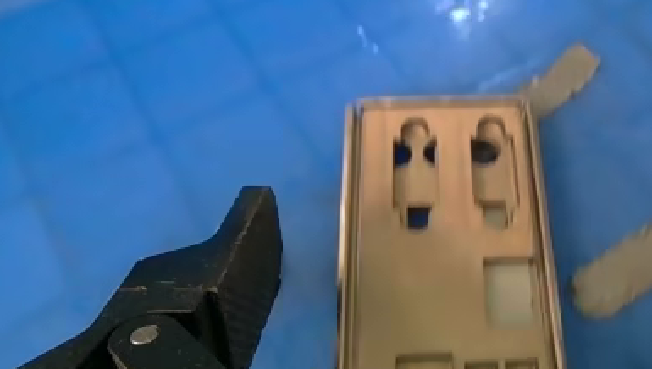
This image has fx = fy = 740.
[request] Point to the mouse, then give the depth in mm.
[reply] I can't answer that: there isn't a mouse in the photo.
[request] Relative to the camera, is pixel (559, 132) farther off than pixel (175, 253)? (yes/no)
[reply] yes
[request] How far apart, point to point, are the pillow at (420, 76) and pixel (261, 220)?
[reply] I don't see any pillow in this image.
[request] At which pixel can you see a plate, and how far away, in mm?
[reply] (453, 303), 151 millimetres
